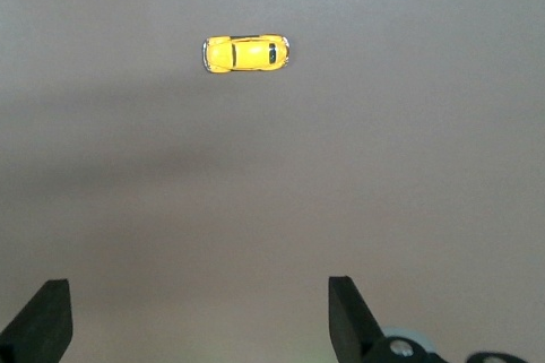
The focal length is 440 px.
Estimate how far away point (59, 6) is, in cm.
59.9
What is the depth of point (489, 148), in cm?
61.9
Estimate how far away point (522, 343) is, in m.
0.68
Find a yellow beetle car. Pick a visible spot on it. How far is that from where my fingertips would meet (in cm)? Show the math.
Where the fingertips would meet: pixel (201, 284), depth ~ 16.4 cm
Yellow beetle car: pixel (264, 52), depth ~ 59.0 cm
Forward = object depth - fingertip depth = 59.0 - 16.4 = 42.6 cm
Right of the fingertips ~ 5.6 cm
Down from the fingertips ~ -15.7 cm
Straight-line distance = sqrt(forward**2 + right**2 + down**2) = sqrt(42.6**2 + 5.6**2 + (-15.7)**2) = 45.7 cm
